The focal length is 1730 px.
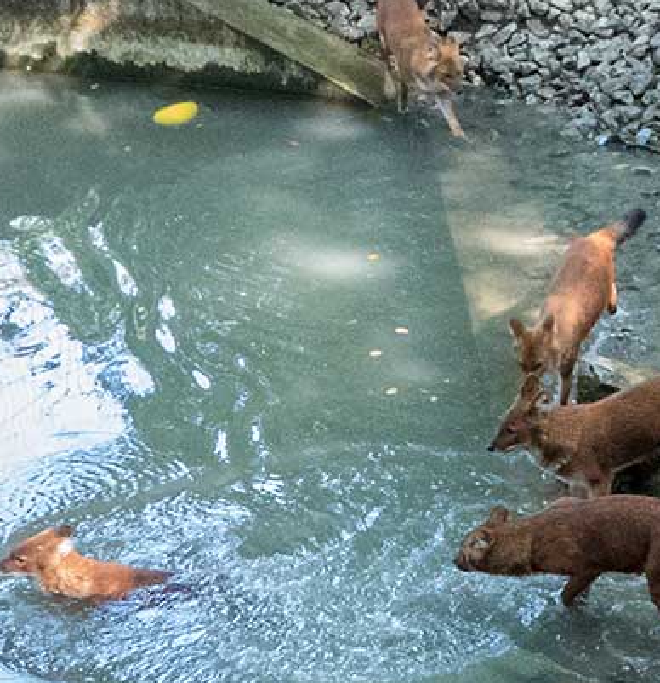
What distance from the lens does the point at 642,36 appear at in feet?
39.9

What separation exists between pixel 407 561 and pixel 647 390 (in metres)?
1.28

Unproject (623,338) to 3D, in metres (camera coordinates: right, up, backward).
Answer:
(1.52, 0.02, -8.93)

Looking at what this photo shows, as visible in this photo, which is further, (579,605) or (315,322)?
(315,322)

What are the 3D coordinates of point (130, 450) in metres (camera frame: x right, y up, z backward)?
(-0.93, -0.51, -8.11)

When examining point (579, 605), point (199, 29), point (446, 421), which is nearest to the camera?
point (579, 605)

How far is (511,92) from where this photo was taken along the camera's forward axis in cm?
1231

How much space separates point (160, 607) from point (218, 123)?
18.9 ft

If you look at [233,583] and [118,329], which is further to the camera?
[118,329]

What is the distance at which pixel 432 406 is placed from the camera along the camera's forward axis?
8.35 m

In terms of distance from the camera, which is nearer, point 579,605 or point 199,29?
point 579,605

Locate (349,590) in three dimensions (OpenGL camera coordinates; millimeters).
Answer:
(79, -1005, -6985)

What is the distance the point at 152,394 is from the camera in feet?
28.2

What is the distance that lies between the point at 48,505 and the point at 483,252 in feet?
10.8

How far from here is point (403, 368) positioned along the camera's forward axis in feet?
28.6

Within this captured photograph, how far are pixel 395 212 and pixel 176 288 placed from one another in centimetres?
158

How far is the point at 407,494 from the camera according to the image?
25.1ft

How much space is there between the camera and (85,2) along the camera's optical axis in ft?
41.6

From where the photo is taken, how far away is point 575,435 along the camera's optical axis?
24.2ft

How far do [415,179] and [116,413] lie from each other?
330 centimetres

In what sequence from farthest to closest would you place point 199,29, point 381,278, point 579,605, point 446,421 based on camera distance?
point 199,29
point 381,278
point 446,421
point 579,605

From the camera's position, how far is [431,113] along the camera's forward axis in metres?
12.0

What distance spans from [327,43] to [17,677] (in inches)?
274
